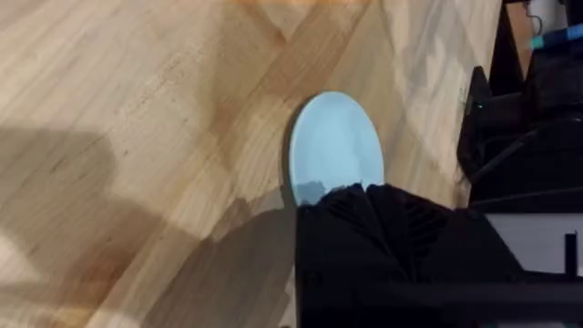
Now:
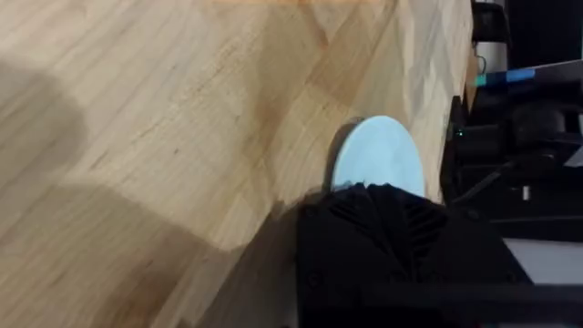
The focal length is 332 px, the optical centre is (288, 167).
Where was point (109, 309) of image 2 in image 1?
[76, 272]
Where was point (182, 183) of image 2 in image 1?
[134, 177]
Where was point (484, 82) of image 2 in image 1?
[541, 43]
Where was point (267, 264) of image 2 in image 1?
[228, 240]
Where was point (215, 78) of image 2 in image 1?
[159, 90]
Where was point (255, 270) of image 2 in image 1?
[215, 245]
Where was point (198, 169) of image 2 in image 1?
[148, 165]
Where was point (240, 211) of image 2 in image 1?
[195, 197]
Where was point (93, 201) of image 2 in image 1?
[55, 195]
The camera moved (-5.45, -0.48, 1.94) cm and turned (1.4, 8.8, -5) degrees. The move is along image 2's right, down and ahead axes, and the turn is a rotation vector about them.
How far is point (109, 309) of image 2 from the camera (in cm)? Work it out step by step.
In image 1: (76, 272)
Lens distortion: small
With the camera's turn undone = (76, 272) rotated by (-1.4, -8.8, 5) degrees = (-17, 271)
Disparity in x = -17 − 109 = -126 px
Pixels from centre = -17 − 288 = -305 px
Depth = (focal length × move right − pixels from centre × move ahead) / disparity = (332 × (-5.45) − (-305) × 1.94) / (-126) = (-1809.4 − (-591.7)) / (-126) = -1217.7 / (-126) = 9.7 cm
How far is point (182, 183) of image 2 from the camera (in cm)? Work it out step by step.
In image 1: (134, 177)
Lens distortion: small
With the camera's turn undone = (134, 177) rotated by (-1.4, -8.8, 5) degrees = (66, 169)
Disparity in x = 66 − 182 = -116 px
Pixels from centre = 66 − 288 = -222 px
Depth = (focal length × move right − pixels from centre × move ahead) / disparity = (332 × (-5.45) − (-222) × 1.94) / (-116) = (-1809.4 − (-430.68)) / (-116) = -1378.72 / (-116) = 11.9 cm
